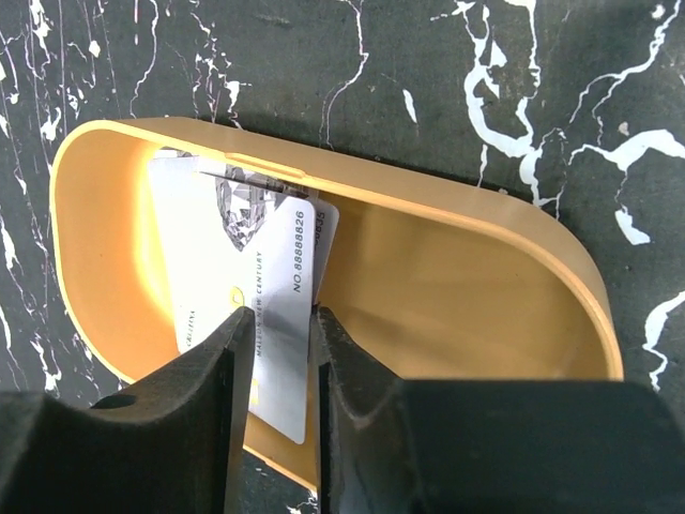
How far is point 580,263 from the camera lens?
111mm

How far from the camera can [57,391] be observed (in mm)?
299

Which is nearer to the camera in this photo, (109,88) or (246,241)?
(246,241)

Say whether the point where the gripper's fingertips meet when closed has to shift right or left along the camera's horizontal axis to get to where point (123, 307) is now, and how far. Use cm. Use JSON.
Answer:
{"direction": "left", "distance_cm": 7.5}

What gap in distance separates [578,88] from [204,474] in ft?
0.417

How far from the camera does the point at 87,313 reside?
18.3 cm

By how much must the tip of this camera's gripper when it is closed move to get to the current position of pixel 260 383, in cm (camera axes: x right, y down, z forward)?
(-0.8, 2.5, 1.0)

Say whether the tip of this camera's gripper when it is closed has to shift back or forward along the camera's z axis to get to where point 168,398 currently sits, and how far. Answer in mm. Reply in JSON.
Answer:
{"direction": "back", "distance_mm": 75}

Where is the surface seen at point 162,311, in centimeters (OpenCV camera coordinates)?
(-8.3, 2.5, 20.6)

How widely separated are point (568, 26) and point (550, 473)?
123mm

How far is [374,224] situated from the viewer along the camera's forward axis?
15.8cm

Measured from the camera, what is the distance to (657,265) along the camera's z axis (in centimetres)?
12.9

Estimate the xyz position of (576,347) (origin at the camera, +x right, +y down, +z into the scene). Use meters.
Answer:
(0.066, 0.026, 0.137)

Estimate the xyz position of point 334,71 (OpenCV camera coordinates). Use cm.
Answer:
(-0.3, -6.0, 15.0)

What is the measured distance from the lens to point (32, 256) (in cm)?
26.2

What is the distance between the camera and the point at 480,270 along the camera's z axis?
0.147 meters

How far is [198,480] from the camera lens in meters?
0.080

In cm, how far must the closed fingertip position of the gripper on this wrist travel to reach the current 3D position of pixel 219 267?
2.7

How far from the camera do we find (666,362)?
0.136 m

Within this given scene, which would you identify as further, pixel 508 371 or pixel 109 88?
pixel 109 88

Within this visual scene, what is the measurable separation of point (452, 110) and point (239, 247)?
77 millimetres

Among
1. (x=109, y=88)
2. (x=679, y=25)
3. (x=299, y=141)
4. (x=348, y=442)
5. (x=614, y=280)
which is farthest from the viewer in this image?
(x=109, y=88)

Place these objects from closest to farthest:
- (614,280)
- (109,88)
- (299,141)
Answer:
1. (614,280)
2. (299,141)
3. (109,88)

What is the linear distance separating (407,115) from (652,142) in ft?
0.208

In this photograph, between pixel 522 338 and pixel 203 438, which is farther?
pixel 522 338

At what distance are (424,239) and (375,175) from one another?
3.4 cm

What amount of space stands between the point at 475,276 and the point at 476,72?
60 millimetres
